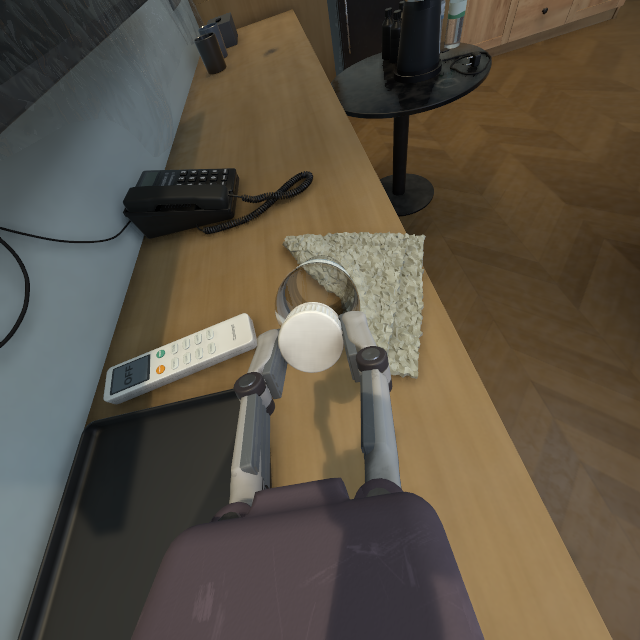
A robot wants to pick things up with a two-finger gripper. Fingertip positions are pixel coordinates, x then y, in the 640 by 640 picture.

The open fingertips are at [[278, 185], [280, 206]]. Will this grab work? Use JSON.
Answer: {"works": true}

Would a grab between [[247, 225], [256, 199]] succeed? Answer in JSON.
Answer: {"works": true}

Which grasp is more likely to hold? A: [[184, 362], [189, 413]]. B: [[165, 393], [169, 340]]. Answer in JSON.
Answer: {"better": "B", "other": "finger_hits_object"}

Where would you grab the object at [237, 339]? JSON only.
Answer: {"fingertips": [[182, 336], [184, 384]]}

